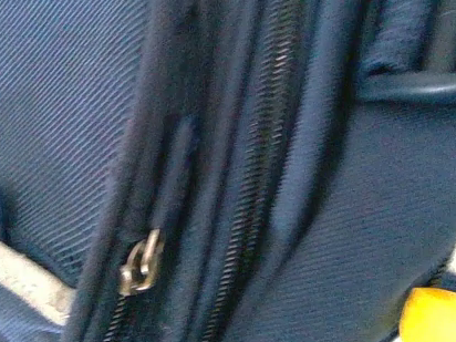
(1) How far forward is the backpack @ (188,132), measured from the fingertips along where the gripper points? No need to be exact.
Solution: 3 cm.
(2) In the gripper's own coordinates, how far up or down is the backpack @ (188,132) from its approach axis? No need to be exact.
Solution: 3 cm up.
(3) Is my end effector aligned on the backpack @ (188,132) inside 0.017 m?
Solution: No.
